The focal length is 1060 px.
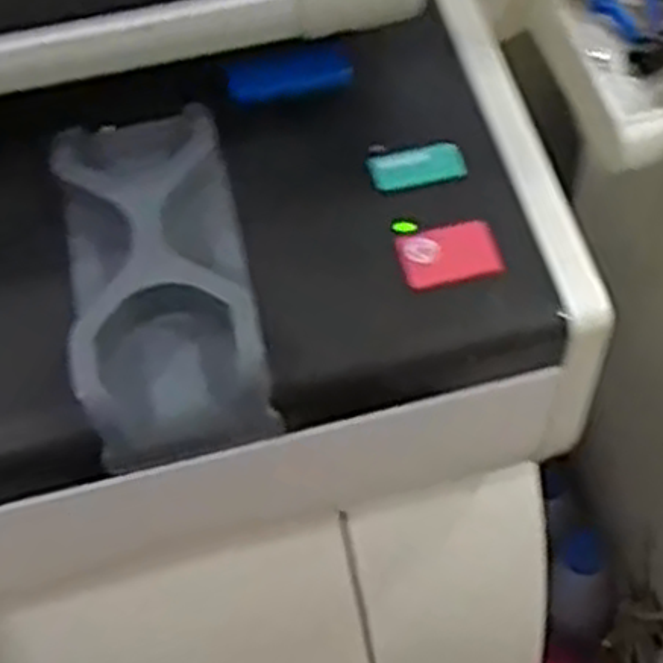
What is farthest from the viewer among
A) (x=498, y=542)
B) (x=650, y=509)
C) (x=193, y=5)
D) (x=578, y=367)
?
(x=650, y=509)

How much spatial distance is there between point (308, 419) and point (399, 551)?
22.8 centimetres

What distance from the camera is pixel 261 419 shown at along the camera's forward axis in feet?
1.185

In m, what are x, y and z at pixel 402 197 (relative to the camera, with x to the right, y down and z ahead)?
(0.027, -0.050, 0.398)

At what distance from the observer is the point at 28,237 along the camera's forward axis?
40.4cm

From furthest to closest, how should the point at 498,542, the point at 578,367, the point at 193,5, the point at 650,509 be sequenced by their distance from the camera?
the point at 650,509 → the point at 498,542 → the point at 578,367 → the point at 193,5

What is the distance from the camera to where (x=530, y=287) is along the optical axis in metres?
0.371

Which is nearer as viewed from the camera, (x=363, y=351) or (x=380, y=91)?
(x=363, y=351)

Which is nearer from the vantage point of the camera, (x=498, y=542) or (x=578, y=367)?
(x=578, y=367)

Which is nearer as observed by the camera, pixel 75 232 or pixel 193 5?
pixel 193 5

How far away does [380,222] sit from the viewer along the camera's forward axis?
393mm

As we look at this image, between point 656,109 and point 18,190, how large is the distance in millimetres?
426

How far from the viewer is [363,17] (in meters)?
0.384

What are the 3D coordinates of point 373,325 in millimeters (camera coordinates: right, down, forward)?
(15, -2, 375)

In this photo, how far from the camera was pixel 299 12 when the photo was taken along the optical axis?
0.370 metres

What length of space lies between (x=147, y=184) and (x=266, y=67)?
0.204 ft

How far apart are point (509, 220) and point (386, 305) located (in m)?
0.056

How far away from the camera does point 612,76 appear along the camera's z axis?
2.271 feet

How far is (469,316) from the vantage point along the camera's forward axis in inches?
14.60

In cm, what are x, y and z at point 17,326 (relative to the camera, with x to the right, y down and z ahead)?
(-11.3, -0.2, 39.2)

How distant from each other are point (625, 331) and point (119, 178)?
717 millimetres

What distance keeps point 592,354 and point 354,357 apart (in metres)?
0.092

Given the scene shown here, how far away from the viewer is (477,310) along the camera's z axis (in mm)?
372
